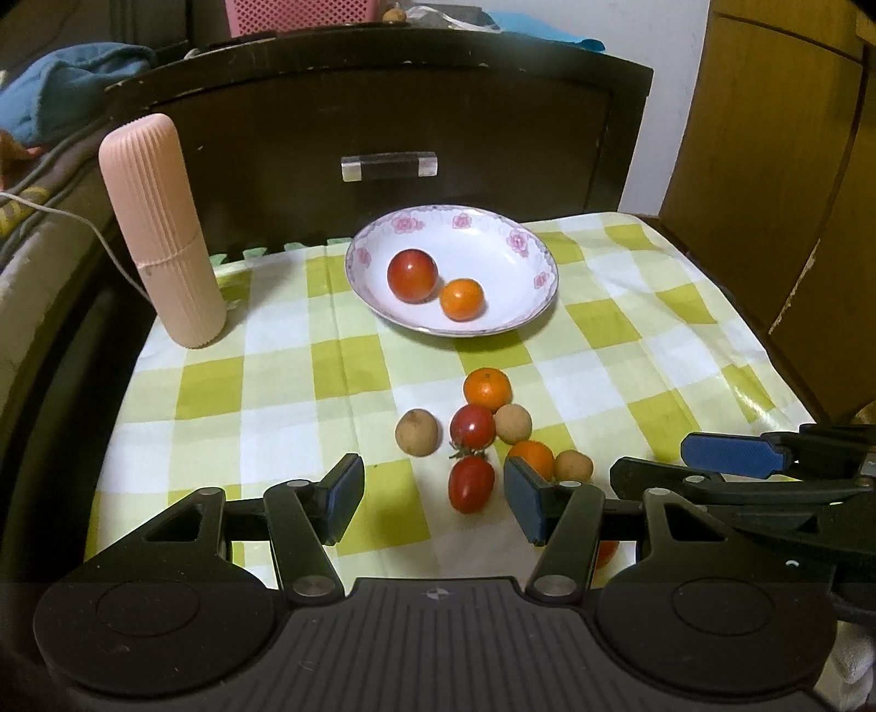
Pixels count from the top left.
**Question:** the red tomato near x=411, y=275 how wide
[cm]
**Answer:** 4.2 centimetres

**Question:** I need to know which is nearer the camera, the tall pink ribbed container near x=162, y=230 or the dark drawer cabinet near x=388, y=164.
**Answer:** the tall pink ribbed container

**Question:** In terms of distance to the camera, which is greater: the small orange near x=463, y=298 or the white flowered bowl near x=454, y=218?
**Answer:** the white flowered bowl

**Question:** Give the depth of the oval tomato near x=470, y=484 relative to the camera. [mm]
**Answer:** 232 millimetres

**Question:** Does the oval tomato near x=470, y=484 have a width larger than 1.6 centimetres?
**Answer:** yep

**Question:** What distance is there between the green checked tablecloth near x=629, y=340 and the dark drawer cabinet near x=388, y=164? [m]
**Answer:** 0.276 metres

